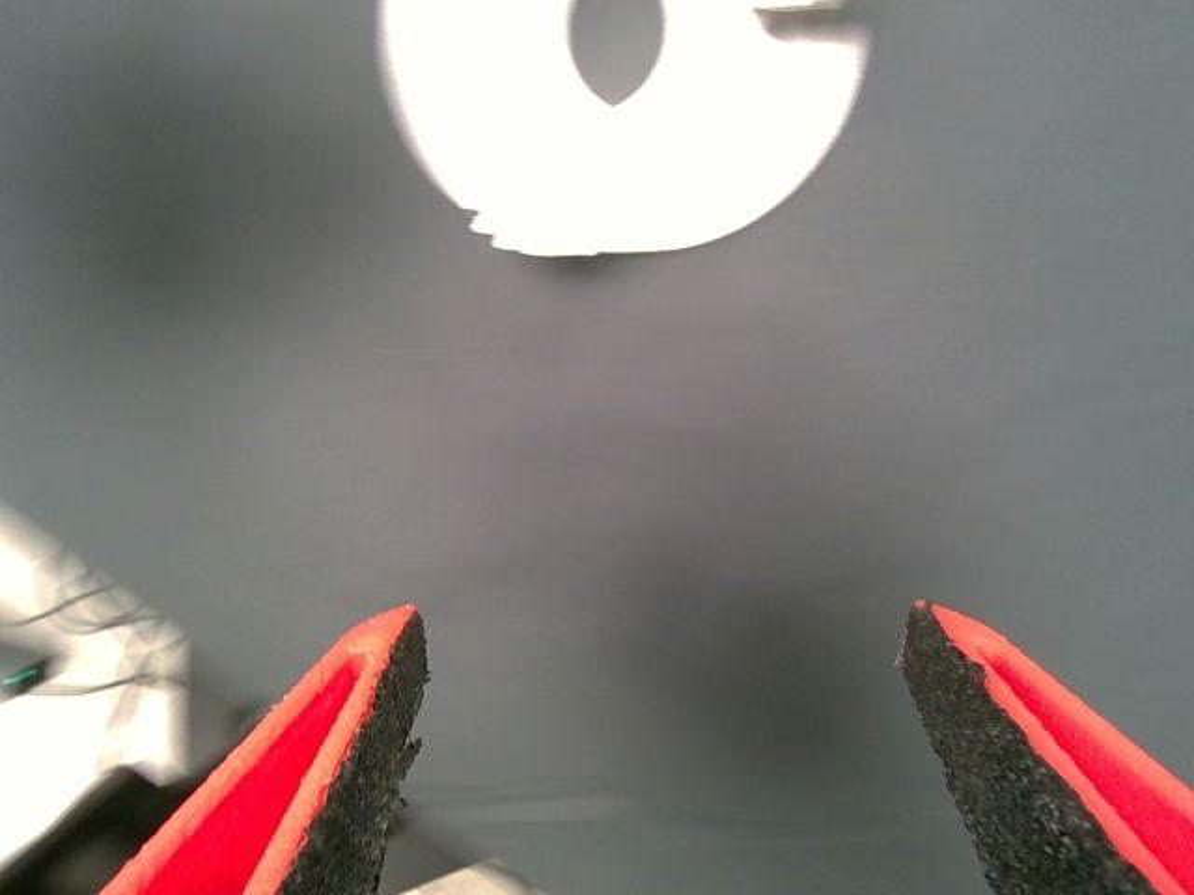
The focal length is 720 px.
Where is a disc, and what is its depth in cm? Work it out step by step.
Pixel: (616, 112)
Edges: (400, 128), (842, 128)
Size in the image = 842 - 400 = 442 px
True size ≈ 14.6 cm
Distance = focal length · true size / size in the image = 720 · 14.6 / 442 = 23.8 cm
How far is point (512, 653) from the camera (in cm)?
26.9
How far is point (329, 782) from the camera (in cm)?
6.6
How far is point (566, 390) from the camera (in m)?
0.25
